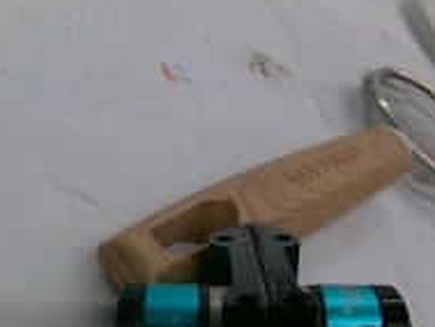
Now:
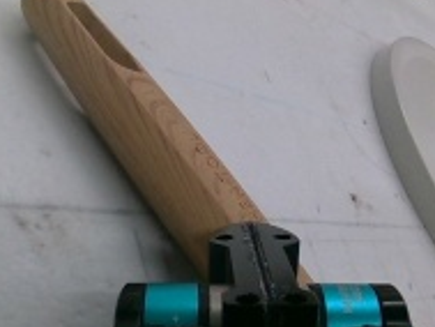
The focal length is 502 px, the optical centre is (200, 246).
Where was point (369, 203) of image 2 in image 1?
[397, 43]
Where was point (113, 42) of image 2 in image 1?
out of view
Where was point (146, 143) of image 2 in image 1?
out of view
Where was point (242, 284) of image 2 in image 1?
on the gripper
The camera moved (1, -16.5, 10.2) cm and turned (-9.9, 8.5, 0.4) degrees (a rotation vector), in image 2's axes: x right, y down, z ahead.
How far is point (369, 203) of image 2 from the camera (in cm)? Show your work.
Same point in image 1: (397, 43)
Lens distortion: small
Without the rotation = (397, 43) rotated by (9.9, -8.5, -0.4) degrees = (327, -55)
Shift in y = -55 − 203 = -258 px
Pixels from centre = -55 − 246 = -301 px
Depth = (focal length × move down − pixels from centre × move ahead) / shift = (502 × (-16.5) − (-301) × 10.2) / (-258) = (-8283 − (-3070.2)) / (-258) = -5212.8 / (-258) = 20.2 cm
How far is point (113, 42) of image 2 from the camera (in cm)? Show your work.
Same point in image 1: out of view, so can't triangulate
Estimated depth ≈ 10.9 cm
